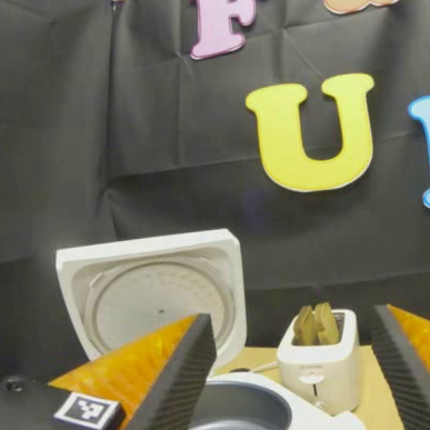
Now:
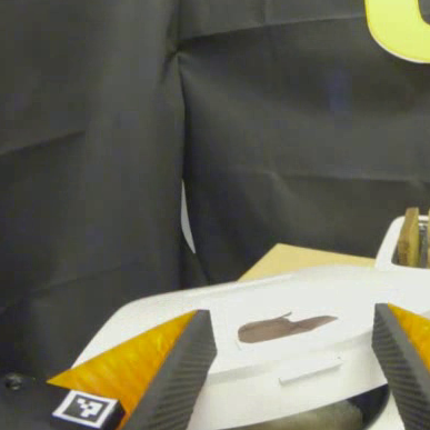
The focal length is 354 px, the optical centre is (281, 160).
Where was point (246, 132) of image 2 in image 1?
hidden
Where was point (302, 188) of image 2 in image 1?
hidden
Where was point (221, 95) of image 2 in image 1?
[147, 224]
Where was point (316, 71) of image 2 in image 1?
[223, 203]
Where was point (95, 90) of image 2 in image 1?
[41, 220]
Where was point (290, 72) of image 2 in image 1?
[202, 205]
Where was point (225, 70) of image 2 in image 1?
[148, 203]
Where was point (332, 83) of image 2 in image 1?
[237, 213]
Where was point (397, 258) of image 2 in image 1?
[295, 342]
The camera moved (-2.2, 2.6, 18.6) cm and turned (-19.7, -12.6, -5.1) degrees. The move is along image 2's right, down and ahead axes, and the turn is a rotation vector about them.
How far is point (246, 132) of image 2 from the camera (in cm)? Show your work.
In image 1: hidden, so can't triangulate
Depth by eye ≈ 91.2 cm
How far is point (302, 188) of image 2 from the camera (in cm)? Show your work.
In image 1: hidden, so can't triangulate
Depth by eye ≈ 87.0 cm
